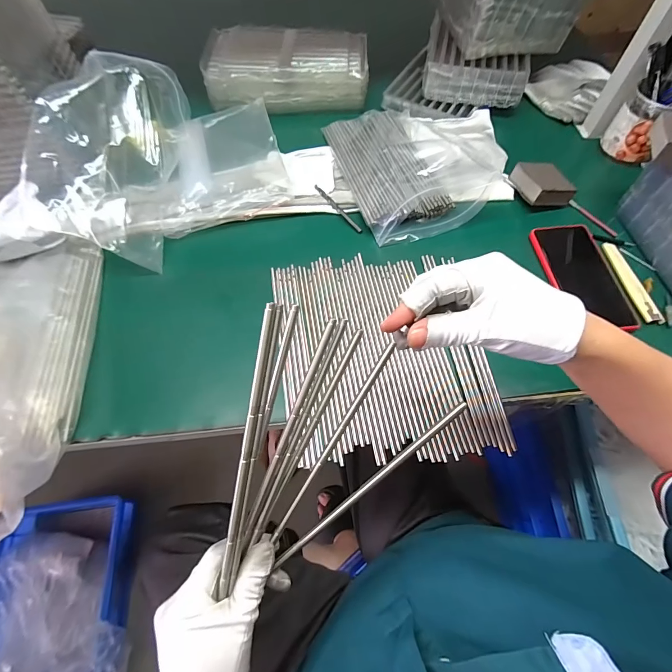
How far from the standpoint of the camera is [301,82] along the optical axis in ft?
1.969

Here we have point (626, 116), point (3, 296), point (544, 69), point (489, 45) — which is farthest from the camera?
point (544, 69)

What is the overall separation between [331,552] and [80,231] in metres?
0.647

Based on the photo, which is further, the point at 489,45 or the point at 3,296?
the point at 489,45

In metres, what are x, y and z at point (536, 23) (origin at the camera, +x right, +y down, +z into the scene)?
(0.312, -0.485, 0.547)

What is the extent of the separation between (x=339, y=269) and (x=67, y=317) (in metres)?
0.342

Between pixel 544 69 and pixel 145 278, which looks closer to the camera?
pixel 145 278

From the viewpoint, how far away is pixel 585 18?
1392mm

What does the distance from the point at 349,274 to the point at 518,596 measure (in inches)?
14.34

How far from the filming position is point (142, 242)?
466 mm

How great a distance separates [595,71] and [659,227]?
1.351ft

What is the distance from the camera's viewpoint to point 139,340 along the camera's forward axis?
44.0 centimetres

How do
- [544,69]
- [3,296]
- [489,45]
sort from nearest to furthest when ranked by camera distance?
[3,296] → [489,45] → [544,69]

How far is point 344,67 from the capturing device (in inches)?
23.21

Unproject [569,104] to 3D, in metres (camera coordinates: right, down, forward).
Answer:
(0.407, -0.404, 0.612)

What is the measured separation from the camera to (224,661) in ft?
0.718

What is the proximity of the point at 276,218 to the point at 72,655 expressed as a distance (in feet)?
3.213

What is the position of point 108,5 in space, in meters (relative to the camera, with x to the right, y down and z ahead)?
(-0.496, -0.718, 0.765)

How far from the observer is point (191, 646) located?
211 mm

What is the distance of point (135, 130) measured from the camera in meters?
0.468

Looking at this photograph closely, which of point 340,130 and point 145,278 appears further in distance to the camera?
point 340,130

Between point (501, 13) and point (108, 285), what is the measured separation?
0.693 metres

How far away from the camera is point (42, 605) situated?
0.769m
